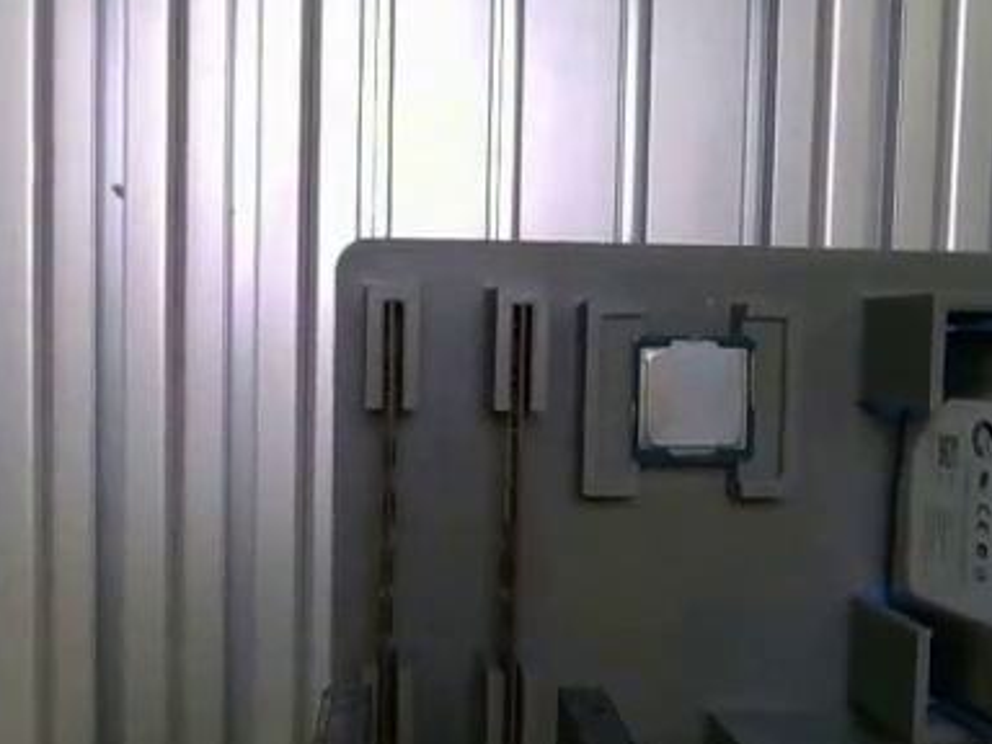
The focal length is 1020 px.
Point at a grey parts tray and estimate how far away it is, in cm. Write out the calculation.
Pixel: (683, 590)
Edge pixels: (337, 517), (884, 530)
Apparent size = √((884 - 337)² + (530 - 517)²) = 547 px
True size ≈ 16.8 cm
Distance from the camera = focal length · true size / apparent size = 1020 · 16.8 / 547 = 31.3 cm
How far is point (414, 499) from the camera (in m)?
0.305
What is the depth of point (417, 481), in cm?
30.5
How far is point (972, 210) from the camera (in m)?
0.315
